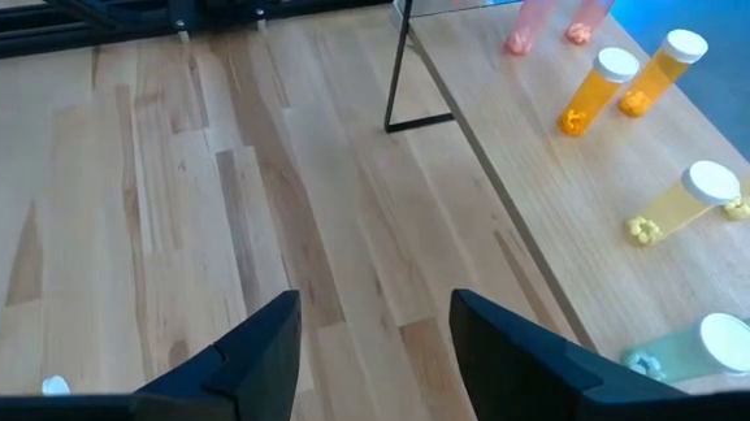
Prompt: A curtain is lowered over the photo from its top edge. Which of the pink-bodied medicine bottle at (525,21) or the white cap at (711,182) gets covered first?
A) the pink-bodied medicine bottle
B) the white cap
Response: A

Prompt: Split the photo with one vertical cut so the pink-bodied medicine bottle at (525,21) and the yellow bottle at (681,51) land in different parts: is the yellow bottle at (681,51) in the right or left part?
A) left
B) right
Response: B

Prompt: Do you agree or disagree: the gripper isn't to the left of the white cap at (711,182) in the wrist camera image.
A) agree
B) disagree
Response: B

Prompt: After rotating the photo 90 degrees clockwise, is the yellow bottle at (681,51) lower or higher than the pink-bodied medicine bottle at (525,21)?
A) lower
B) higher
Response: A

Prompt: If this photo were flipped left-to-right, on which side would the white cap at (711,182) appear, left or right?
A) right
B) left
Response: B

